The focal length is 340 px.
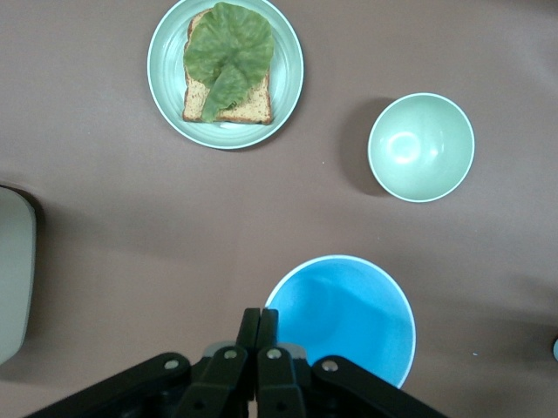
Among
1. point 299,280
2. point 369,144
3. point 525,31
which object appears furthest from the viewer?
point 525,31

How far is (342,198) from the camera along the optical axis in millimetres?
481

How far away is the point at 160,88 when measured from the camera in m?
0.440

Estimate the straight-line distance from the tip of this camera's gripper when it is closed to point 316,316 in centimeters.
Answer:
6.8

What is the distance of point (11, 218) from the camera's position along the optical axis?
42.3 centimetres

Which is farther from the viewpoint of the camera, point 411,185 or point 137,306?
point 137,306

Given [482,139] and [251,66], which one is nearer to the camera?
[251,66]

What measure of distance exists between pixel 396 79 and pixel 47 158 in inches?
19.40

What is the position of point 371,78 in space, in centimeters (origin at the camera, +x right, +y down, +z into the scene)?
(12.3, -18.4, 46.1)

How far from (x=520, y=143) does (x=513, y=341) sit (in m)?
0.302

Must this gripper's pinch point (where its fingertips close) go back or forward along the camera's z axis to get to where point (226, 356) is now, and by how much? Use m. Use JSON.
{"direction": "back", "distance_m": 0.048}

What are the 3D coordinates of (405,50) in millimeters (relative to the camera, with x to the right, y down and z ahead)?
(169, -222, 458)

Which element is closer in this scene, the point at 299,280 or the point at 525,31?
the point at 299,280

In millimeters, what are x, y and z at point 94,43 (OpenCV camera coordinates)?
(-248, -225, 444)

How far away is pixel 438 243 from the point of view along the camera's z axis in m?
0.494

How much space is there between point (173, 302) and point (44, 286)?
0.619 feet

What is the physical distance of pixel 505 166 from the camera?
48.2 cm

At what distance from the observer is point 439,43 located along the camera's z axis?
458 millimetres

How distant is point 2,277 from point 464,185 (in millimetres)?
622

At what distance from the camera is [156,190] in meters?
0.472

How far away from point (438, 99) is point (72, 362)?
63.1 cm

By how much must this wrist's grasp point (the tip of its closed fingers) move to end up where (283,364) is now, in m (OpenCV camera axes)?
(0.011, -0.012, -0.052)

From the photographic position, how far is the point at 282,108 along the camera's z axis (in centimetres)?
45.1

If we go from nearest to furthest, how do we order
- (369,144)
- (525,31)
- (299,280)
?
1. (299,280)
2. (369,144)
3. (525,31)

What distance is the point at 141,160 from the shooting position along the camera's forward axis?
1.531ft

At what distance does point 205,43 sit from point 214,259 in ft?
0.945

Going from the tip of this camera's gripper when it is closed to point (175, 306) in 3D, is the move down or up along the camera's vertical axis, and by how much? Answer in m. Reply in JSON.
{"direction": "down", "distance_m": 0.075}
